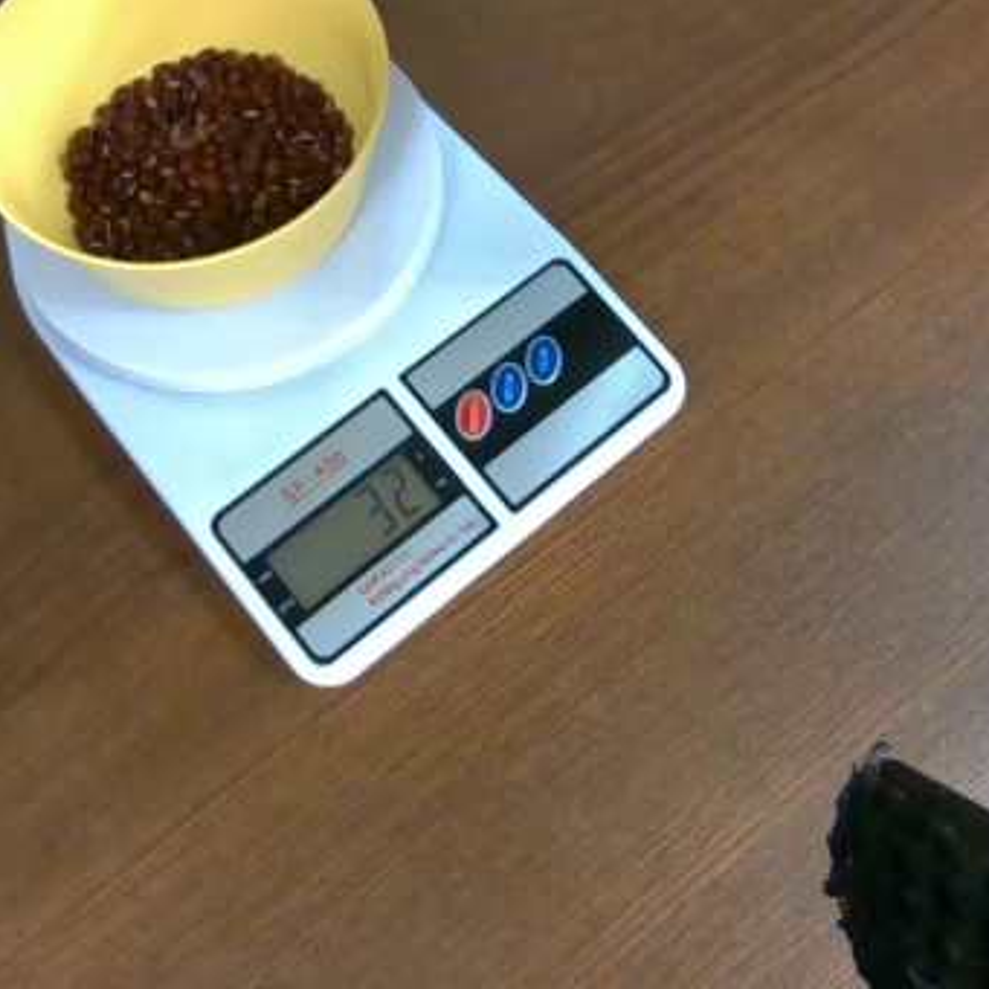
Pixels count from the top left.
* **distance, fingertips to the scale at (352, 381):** 209 mm.
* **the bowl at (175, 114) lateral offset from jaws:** Left 77 mm.
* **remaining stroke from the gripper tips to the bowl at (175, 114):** 251 mm.
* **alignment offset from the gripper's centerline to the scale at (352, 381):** Left 19 mm and down 33 mm.
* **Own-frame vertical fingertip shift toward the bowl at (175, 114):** Up.
